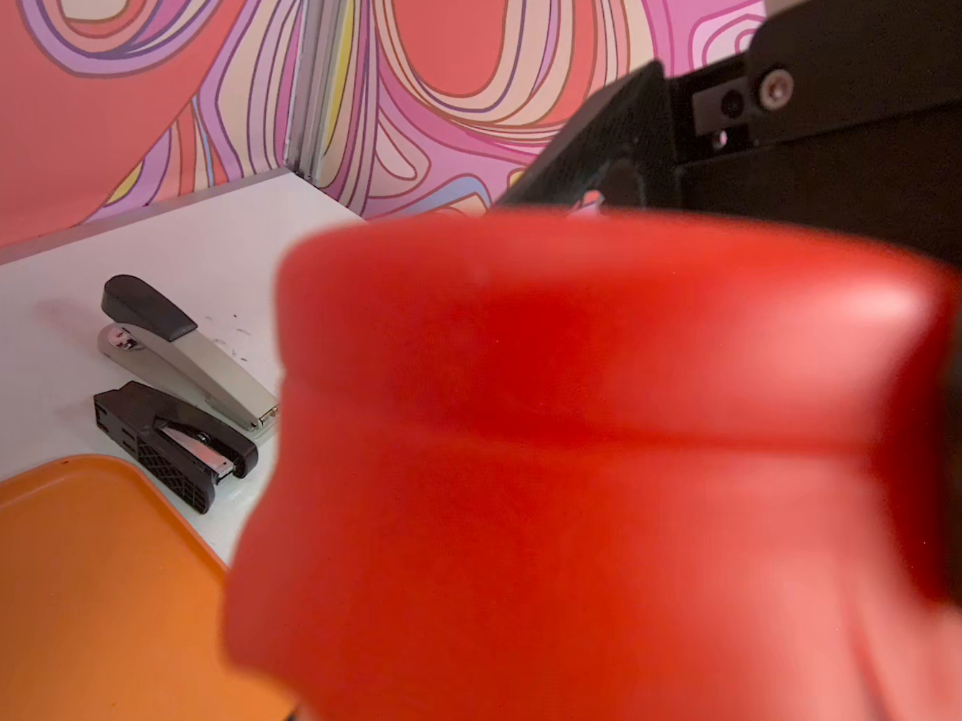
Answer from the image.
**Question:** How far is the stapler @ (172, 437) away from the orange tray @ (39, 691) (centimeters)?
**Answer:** Roughly 14.7 cm in a straight line.

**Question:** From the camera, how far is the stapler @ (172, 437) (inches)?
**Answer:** Around 13.5 in.

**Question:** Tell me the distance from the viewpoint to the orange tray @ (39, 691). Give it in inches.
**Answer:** Its depth is about 9.8 in.

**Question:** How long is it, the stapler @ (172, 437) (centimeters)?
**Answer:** Approximately 10.0 cm.

